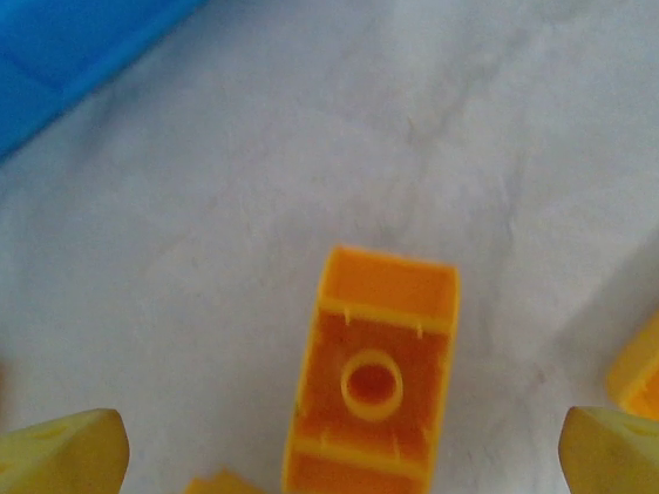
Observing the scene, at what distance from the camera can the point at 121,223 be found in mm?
155

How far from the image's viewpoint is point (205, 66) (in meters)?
0.163

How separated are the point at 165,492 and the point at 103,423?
0.221 feet

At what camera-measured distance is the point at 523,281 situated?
138 mm

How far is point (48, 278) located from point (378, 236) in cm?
11.1

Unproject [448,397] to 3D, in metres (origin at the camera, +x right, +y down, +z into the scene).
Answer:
(0.035, 0.045, 0.135)

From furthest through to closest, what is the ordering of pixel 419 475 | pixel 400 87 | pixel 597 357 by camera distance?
pixel 400 87 > pixel 597 357 > pixel 419 475

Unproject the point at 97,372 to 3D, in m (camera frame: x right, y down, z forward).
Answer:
(-0.074, 0.040, 0.147)

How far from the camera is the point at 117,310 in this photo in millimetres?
150

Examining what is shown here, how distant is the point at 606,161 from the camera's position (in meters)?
0.142

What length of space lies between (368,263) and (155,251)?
3.03 inches

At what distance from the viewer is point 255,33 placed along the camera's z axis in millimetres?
163

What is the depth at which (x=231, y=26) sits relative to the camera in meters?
0.164

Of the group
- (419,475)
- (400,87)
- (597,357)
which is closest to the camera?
(419,475)

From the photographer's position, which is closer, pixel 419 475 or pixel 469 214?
pixel 419 475

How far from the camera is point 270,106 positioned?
15.7 centimetres

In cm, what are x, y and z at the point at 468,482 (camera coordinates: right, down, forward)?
(4.0, 6.8, 13.0)

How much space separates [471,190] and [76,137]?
13.6 cm

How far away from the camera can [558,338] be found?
0.134 metres

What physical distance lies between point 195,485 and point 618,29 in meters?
0.197

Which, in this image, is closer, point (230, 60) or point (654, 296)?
point (654, 296)

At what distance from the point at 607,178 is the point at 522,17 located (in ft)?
0.201

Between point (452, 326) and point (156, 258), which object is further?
point (156, 258)
